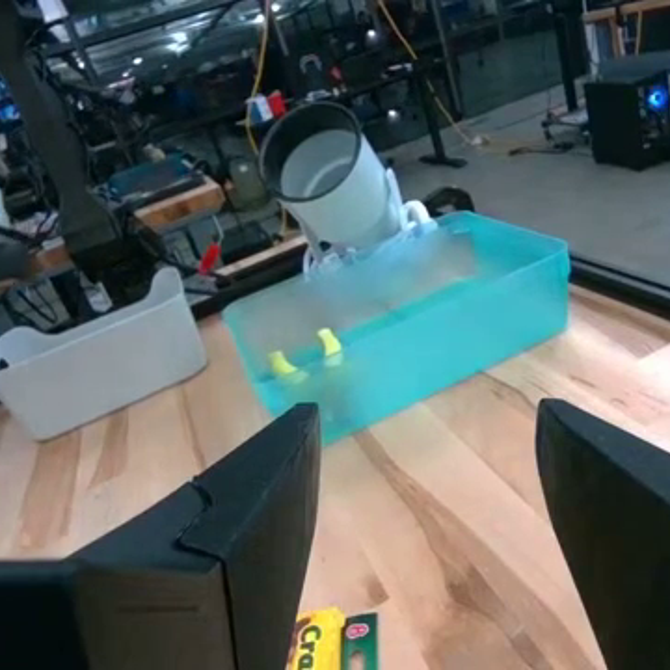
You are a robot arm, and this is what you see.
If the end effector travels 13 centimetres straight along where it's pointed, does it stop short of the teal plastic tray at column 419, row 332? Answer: Yes.
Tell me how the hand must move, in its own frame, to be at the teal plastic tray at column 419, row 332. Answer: 1.5 centimetres right, 9.1 centimetres down and 29.6 centimetres forward.
